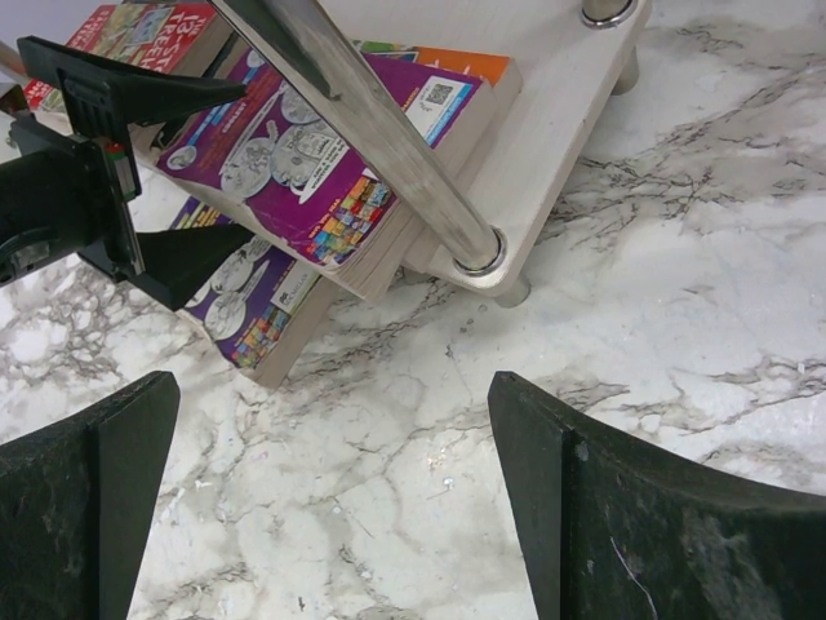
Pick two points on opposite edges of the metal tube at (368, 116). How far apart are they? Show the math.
Real size ≈ 2.2 cm
Endpoints: (345, 139), (390, 96)
Apparent size = √((390 - 345)² + (139 - 96)²) = 62 px
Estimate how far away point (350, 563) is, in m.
0.363
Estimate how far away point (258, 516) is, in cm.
41.1
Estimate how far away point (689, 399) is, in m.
0.293
